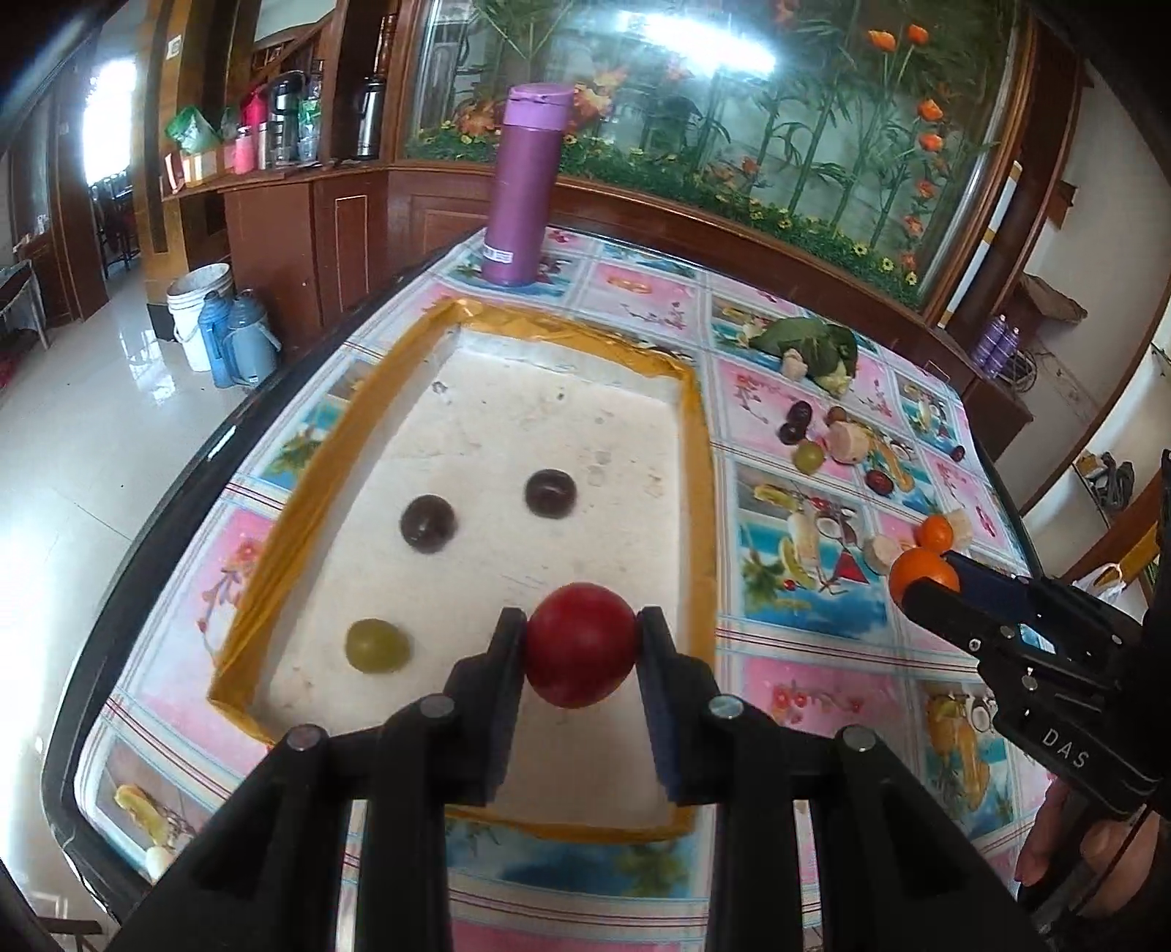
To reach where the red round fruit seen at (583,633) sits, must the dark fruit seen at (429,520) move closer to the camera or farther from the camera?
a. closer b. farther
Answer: a
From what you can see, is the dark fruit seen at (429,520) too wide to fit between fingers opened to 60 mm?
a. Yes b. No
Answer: b
